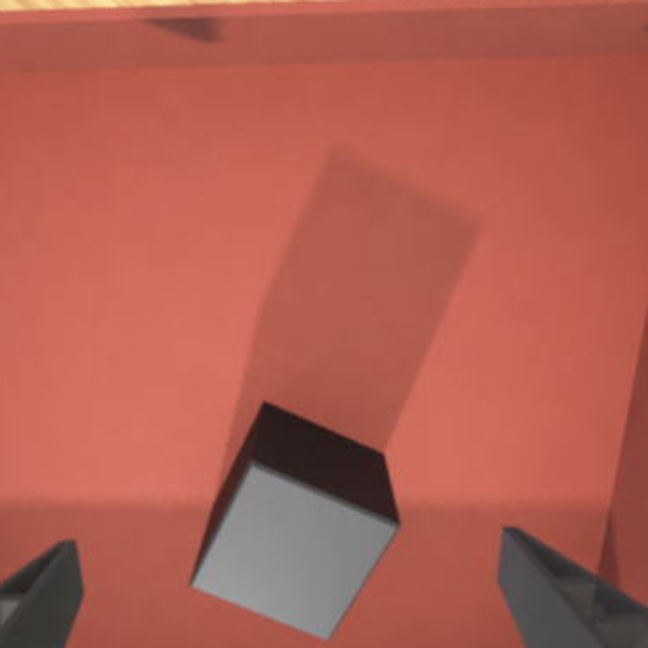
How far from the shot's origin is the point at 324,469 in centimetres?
16.9

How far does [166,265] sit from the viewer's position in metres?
0.184

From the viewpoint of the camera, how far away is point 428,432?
0.654ft

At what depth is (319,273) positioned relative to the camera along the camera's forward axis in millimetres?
186

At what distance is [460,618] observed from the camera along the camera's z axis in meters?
0.219

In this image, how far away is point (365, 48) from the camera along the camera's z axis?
0.150 metres

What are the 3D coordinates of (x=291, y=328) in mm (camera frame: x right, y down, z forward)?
(-10, 2, 190)

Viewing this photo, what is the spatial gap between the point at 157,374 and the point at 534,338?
4.70 inches

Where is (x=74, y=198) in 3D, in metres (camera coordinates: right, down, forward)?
(-0.074, -0.037, 0.179)

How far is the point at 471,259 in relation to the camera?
0.185 meters

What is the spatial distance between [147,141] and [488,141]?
96 millimetres

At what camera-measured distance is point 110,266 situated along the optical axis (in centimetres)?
18.4
